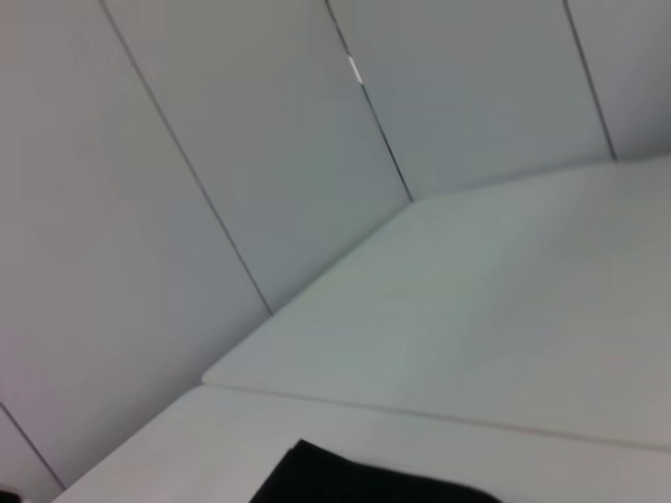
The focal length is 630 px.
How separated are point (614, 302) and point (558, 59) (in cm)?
46.4

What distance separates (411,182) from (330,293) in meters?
0.343

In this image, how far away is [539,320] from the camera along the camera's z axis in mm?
659

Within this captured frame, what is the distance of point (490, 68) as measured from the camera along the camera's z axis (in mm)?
1017

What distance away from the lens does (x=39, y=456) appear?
0.843 meters

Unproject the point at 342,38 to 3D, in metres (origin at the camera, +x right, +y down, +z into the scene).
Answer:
(0.001, -0.390, 1.154)

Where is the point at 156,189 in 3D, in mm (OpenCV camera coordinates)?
(-274, -96, 944)

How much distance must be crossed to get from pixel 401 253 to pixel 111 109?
48.5 cm

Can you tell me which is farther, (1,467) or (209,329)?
(209,329)

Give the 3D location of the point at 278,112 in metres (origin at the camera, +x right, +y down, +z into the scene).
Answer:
(-0.107, -0.238, 1.071)

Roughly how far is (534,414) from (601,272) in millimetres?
232

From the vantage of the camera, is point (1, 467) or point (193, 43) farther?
point (193, 43)

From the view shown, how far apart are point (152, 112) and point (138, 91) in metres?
0.034

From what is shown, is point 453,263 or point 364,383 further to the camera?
point 453,263

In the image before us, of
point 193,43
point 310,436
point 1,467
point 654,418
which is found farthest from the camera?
point 193,43

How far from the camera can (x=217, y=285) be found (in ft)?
3.305

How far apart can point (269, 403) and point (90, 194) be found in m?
0.391

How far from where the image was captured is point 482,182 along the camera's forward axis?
1.139m

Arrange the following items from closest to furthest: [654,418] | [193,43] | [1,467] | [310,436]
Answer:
[654,418], [310,436], [1,467], [193,43]

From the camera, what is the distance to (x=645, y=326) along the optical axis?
0.569 m

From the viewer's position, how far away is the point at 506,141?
3.485 ft

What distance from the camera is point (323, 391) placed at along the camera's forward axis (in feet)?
2.395

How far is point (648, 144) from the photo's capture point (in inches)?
36.37
